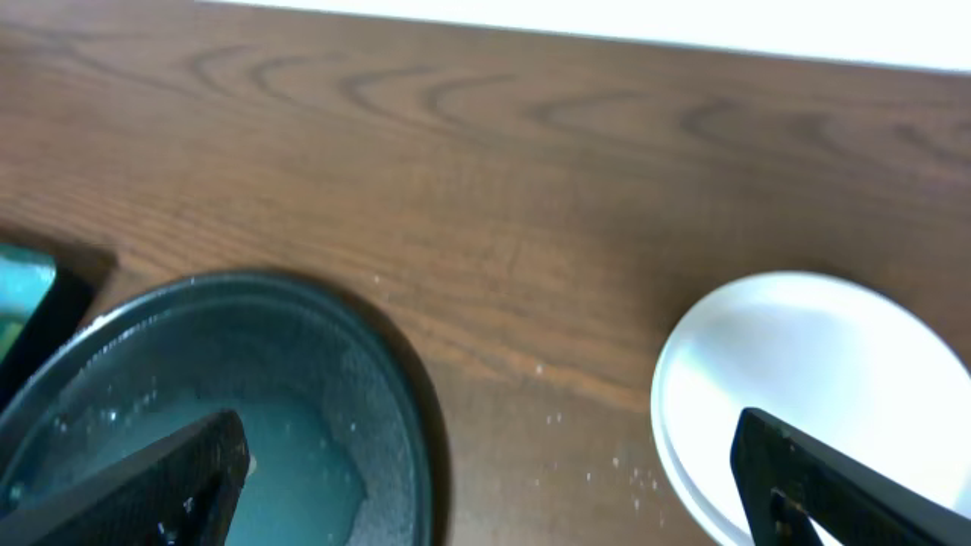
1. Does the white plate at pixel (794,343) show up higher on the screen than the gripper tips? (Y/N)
Y
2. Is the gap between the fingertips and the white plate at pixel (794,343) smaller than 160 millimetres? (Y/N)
N
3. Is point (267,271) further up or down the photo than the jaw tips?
up
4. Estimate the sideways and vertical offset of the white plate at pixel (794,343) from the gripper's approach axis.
right: 210 millimetres; down: 111 millimetres
